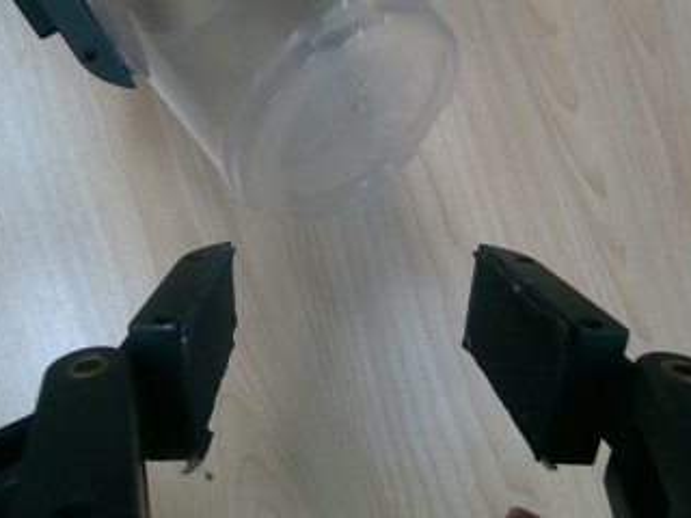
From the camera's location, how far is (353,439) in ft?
0.717

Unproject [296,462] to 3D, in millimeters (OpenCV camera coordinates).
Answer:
(-22, 92, 210)

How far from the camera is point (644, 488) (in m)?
0.067

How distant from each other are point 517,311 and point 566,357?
15 millimetres

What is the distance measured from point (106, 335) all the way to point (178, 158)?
81 millimetres

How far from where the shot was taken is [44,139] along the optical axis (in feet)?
0.600

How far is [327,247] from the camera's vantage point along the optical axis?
0.219 metres

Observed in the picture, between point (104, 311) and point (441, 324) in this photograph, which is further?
point (441, 324)

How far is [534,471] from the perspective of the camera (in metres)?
0.247

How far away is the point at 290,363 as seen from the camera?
0.692 ft

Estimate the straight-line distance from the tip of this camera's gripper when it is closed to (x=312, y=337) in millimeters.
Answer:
107

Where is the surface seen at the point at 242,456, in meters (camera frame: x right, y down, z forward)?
(-0.045, 0.087, 0.203)

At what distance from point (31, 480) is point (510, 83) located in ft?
0.872

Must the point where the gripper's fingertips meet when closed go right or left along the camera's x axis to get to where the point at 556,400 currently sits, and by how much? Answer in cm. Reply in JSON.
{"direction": "right", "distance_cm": 3.4}

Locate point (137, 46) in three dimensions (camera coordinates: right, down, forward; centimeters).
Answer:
(-5.1, -5.2, 11.0)

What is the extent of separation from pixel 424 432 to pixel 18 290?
19.1cm

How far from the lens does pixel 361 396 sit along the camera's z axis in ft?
0.724

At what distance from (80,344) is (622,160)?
0.292m

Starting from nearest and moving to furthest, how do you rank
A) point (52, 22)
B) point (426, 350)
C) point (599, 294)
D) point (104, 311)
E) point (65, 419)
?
point (65, 419)
point (52, 22)
point (104, 311)
point (426, 350)
point (599, 294)

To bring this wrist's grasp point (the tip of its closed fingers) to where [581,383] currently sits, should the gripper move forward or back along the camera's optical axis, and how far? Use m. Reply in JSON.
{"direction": "back", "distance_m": 0.037}

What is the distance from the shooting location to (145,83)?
19.7 centimetres

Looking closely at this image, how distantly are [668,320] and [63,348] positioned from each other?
12.25 inches

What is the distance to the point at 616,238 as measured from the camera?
0.270 meters

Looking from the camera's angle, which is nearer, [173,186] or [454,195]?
[173,186]

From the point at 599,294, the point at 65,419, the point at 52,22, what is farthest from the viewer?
the point at 599,294

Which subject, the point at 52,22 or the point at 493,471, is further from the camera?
the point at 493,471

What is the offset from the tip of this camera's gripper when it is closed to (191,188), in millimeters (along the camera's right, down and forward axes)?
(-67, -39, 88)
